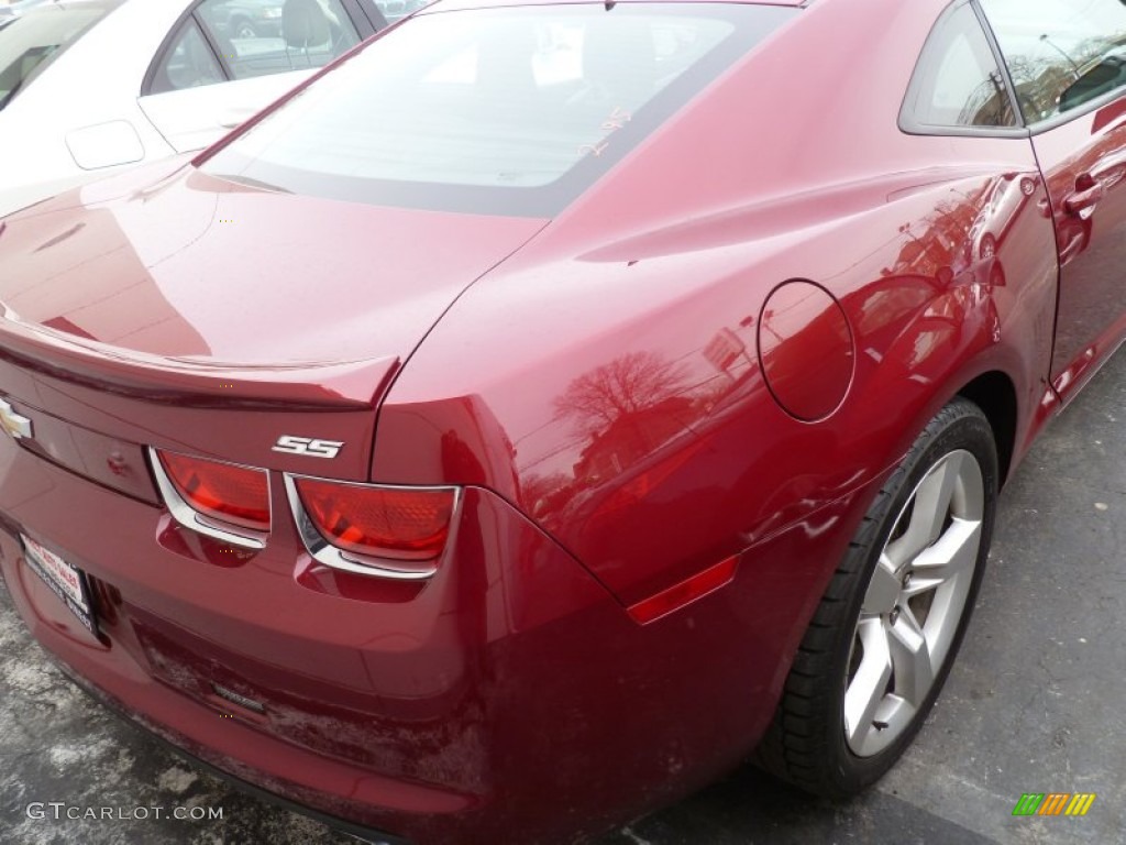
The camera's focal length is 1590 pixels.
the chrome taillight trim seen at <353, 558> → the ss badge seen at <308, 447> length: 0.17 m
the black tire seen at <837, 617> width estimate: 0.25 m
the ss badge seen at <308, 447> real-world length: 0.10 m
the black tire seen at <837, 617> tip-to-tip length: 0.74 m
the red taillight lens seen at <379, 517> distance from lens: 2.22 m
the black tire seen at <837, 617> or the ss badge seen at <308, 447> farther away: the black tire
depth to the chrome taillight trim seen at <353, 558>: 2.25 m
